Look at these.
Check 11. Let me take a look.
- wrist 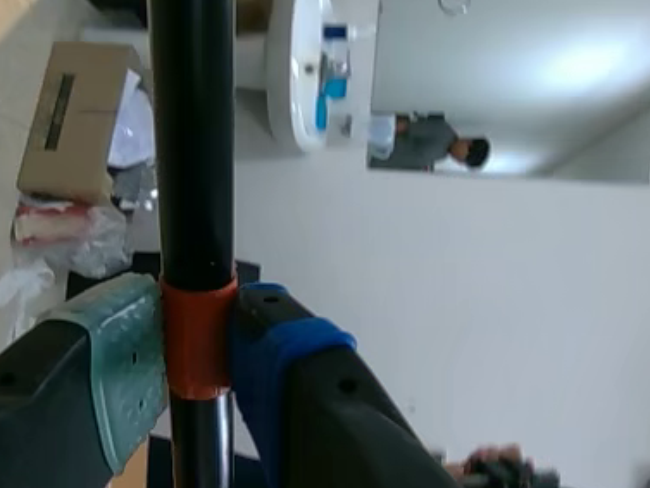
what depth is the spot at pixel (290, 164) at 2.37 meters
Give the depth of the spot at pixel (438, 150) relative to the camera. 2.31 meters
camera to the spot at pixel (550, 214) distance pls 2.25 meters
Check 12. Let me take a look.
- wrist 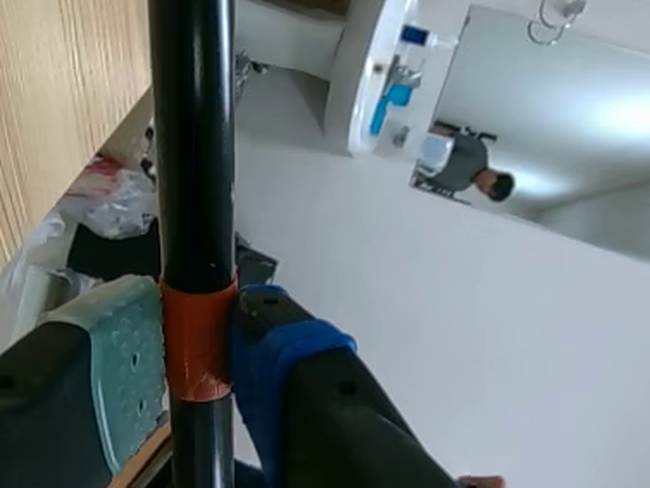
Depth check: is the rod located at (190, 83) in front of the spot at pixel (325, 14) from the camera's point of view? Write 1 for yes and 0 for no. 1
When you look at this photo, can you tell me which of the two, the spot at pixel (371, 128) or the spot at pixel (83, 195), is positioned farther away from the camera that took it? The spot at pixel (371, 128)
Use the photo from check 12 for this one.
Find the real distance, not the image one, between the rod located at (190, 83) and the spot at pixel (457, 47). 2.23 meters
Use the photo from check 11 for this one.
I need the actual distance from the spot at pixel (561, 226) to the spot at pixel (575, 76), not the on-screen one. 0.48 meters
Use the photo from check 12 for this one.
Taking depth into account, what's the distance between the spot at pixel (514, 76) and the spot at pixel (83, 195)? 1.36 meters
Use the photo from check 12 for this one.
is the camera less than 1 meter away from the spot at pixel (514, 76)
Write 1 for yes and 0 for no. 0
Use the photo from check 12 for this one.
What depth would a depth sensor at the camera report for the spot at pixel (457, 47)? 2.21 meters
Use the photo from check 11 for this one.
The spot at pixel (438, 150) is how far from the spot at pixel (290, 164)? 0.50 meters
